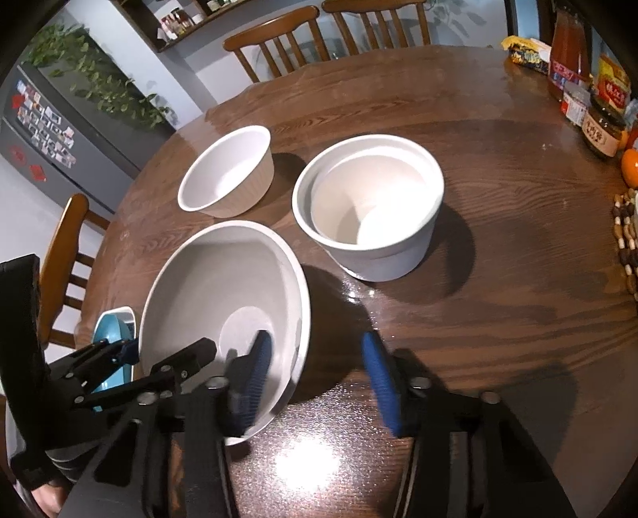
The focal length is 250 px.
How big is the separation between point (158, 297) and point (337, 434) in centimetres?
16.3

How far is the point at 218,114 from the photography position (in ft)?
1.40

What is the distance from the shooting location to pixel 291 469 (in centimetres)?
12.8

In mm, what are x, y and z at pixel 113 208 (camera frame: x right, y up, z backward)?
(-1183, 375, -1026)

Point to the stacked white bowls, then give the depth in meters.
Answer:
(371, 207), 0.167 meters

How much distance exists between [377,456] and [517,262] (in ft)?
0.52

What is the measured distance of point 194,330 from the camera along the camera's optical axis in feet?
0.58

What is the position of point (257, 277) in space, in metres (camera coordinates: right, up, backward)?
(-0.041, -0.003, -0.169)

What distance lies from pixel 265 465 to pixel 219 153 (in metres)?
0.31

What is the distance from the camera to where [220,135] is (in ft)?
1.18

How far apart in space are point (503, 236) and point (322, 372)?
162 millimetres

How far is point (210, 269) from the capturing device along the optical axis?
17.4cm

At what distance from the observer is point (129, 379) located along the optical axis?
174mm

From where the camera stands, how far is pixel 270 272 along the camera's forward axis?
0.518 ft

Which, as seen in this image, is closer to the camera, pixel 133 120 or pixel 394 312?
pixel 394 312

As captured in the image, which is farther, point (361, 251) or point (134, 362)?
point (134, 362)

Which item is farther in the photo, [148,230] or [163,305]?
[148,230]

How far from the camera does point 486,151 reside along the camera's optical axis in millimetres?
171
